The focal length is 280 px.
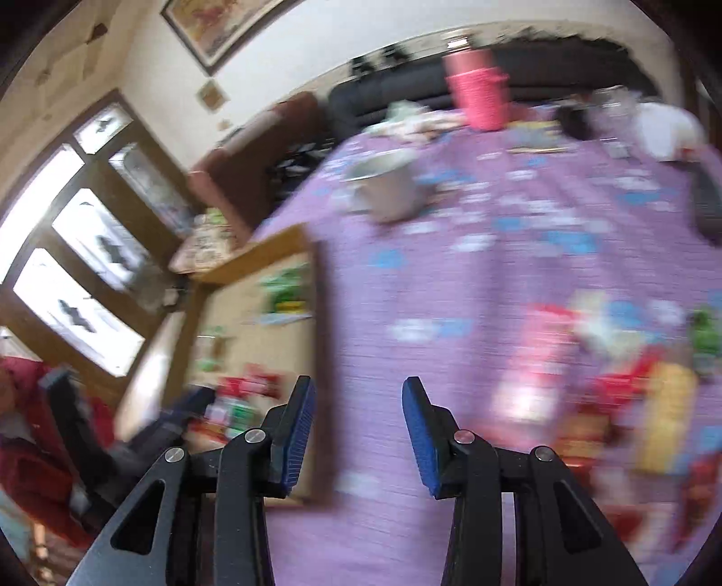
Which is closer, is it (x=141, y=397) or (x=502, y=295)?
(x=502, y=295)

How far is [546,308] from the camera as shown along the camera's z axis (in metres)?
0.15

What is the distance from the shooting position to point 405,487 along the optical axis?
0.478 feet

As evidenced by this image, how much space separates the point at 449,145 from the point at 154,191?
3245mm

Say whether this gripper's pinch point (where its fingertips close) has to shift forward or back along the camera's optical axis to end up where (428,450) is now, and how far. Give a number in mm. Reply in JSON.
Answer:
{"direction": "back", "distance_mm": 54}

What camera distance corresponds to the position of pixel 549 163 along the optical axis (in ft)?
0.80

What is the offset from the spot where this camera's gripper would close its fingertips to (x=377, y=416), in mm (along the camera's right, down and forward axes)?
(13, 37, 55)

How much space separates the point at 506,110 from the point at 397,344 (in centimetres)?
42.4

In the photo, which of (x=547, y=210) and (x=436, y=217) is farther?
(x=436, y=217)

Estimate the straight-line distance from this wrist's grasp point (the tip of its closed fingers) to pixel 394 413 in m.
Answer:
0.07

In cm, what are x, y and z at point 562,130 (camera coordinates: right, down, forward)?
(31.2, -27.3, 26.2)

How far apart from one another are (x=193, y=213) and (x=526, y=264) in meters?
3.47

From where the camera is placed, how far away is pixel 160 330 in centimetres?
252.7

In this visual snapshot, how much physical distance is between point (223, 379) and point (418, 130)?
465mm

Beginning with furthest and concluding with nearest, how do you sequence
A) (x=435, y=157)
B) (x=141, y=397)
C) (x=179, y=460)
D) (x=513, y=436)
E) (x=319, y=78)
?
1. (x=141, y=397)
2. (x=319, y=78)
3. (x=435, y=157)
4. (x=513, y=436)
5. (x=179, y=460)

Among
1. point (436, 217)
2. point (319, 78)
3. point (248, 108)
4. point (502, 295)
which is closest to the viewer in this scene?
point (502, 295)

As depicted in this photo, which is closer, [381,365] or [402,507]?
[402,507]

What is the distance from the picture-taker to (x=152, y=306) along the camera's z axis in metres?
2.44

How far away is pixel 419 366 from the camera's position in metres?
0.19

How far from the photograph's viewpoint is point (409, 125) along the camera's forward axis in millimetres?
409

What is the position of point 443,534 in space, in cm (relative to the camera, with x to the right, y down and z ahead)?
(5.1, 13.0, 11.6)

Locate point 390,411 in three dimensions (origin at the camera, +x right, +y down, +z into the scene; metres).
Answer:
(0.023, 0.069, 0.182)

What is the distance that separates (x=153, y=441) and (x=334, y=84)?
1.94 meters

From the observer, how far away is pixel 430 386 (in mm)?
179

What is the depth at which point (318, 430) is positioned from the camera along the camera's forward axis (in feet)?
0.64

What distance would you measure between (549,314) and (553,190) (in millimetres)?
162

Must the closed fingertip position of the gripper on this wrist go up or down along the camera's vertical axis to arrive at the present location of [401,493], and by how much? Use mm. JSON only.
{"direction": "down", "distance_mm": 77}
